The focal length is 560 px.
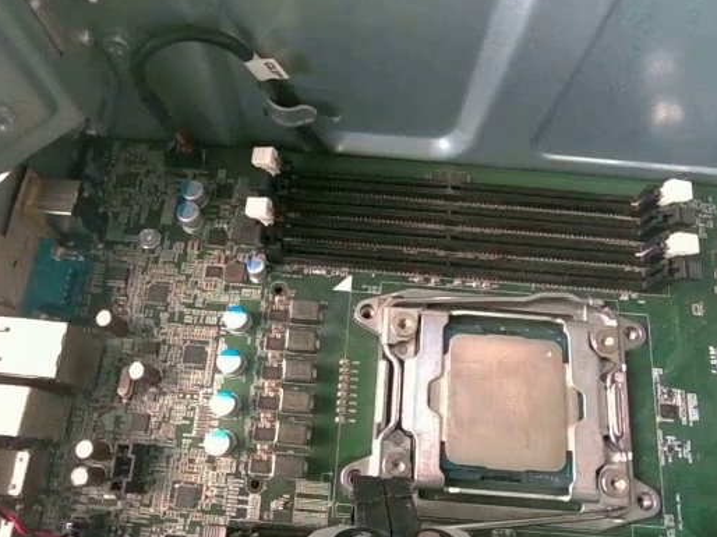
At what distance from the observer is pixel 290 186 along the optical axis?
8.01 inches

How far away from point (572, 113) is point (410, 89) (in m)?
0.055

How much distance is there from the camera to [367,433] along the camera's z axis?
182mm

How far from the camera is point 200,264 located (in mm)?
200

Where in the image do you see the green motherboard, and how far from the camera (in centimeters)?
[184, 368], 18.7 centimeters

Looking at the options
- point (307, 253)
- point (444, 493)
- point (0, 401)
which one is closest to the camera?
point (0, 401)

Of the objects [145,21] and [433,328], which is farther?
[433,328]

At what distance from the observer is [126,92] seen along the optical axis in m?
0.186

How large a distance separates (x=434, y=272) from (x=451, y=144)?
0.167 ft

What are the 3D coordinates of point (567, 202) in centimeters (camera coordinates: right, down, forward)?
(7.8, -2.4, 20.9)

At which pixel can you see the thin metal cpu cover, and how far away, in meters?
[601,353], 0.188 meters

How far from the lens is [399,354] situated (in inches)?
7.41

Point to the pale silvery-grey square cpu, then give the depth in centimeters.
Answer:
(507,398), 17.9 centimeters

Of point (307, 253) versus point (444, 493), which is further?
point (307, 253)

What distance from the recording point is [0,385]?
15.6 cm

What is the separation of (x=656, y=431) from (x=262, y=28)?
18.1 cm

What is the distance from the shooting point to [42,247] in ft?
0.615

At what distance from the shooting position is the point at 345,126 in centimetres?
21.0

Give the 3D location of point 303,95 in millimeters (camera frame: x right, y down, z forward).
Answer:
(-19, -60, 194)

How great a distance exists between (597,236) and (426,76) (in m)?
0.088
